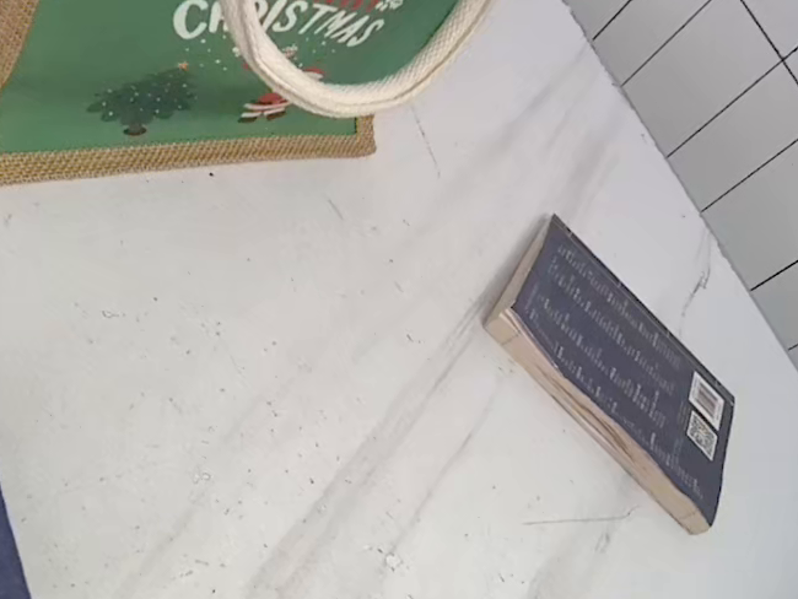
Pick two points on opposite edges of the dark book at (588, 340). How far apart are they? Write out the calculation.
Physical span ≈ 18.5 cm
Endpoints: (516, 268), (722, 474)
Apparent span = √((722 - 516)² + (474 - 268)²) = 291 px
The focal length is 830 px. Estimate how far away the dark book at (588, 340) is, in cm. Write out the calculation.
Distance = focal length × physical span / apparent span = 830 × 18.5 / 291 = 52.8 cm
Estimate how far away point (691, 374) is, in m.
0.57
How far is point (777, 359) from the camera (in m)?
0.67
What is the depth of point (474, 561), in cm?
43.2
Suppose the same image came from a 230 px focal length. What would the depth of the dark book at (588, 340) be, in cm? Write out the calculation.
Distance = focal length × physical span / apparent span = 230 × 18.5 / 291 = 14.6 cm
